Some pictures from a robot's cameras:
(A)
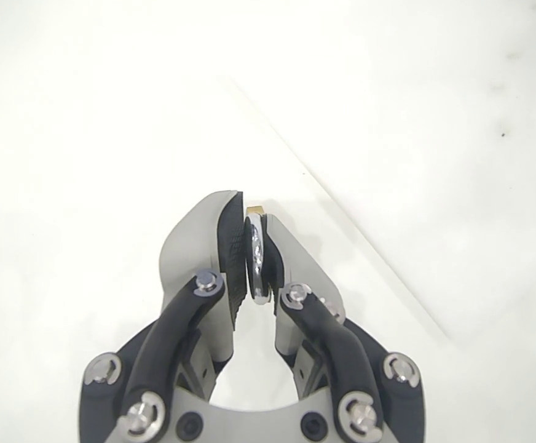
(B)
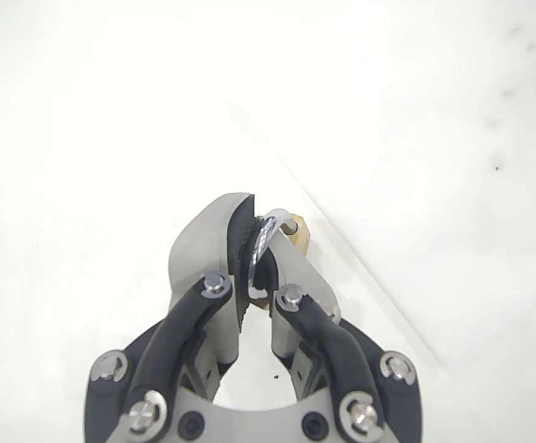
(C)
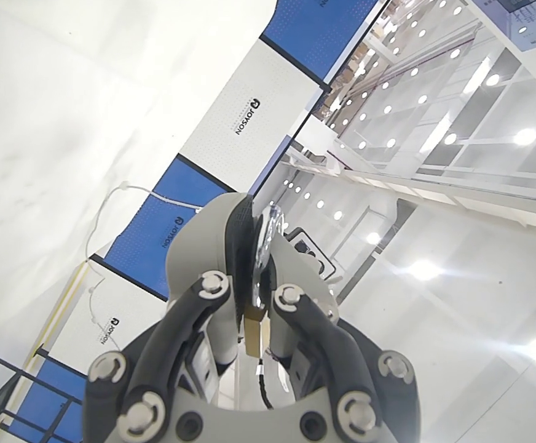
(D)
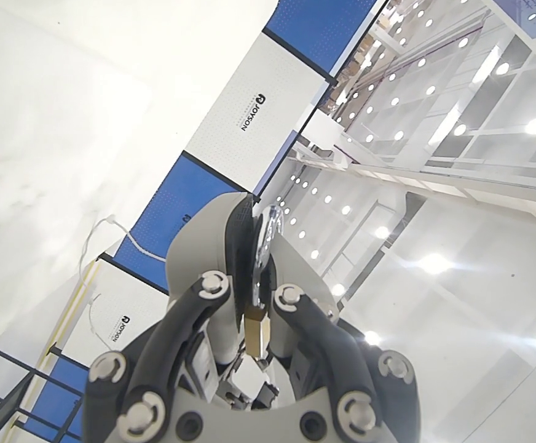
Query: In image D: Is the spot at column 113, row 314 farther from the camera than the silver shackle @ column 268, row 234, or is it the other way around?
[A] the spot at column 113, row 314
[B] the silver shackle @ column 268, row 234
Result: [A]
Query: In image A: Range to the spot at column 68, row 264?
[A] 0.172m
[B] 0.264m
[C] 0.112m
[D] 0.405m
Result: [A]
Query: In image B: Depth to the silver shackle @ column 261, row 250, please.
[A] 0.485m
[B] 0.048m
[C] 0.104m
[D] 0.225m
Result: [C]
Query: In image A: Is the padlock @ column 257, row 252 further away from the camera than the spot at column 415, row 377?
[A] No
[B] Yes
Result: [B]
